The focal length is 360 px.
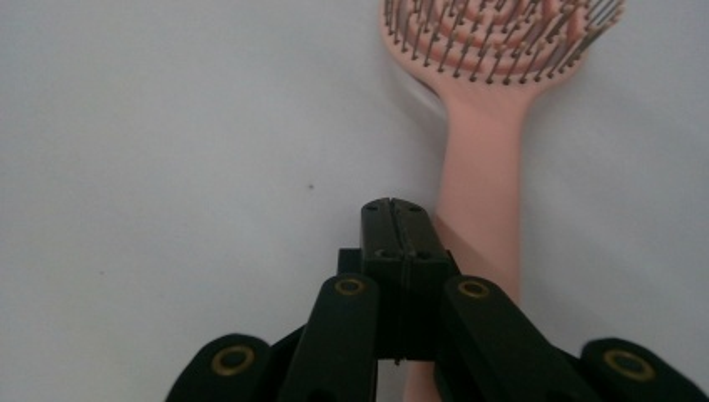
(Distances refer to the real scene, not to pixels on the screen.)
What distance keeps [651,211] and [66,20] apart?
0.225 meters

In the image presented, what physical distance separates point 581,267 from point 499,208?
47 mm

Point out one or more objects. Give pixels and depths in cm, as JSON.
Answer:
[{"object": "brush handle", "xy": [480, 178], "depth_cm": 9.0}]

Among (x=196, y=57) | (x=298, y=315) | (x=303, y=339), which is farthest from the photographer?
(x=196, y=57)

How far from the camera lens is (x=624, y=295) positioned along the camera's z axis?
11.1cm

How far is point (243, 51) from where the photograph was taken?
13.6 cm

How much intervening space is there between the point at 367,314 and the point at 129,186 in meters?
0.109

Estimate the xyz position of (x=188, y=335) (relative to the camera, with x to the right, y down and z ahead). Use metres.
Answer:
(-0.054, 0.044, 0.118)

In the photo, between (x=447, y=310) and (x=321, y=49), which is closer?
(x=447, y=310)

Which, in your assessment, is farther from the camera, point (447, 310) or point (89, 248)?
point (89, 248)

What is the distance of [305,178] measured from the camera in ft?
0.411

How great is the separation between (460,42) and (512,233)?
6.7 centimetres

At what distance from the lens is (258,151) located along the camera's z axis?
0.128 metres

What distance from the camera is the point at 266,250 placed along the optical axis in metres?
0.121

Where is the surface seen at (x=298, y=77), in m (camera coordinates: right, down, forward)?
(-0.020, -0.045, 0.132)

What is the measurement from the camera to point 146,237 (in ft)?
0.410

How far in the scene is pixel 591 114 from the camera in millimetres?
122

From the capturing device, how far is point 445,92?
119mm
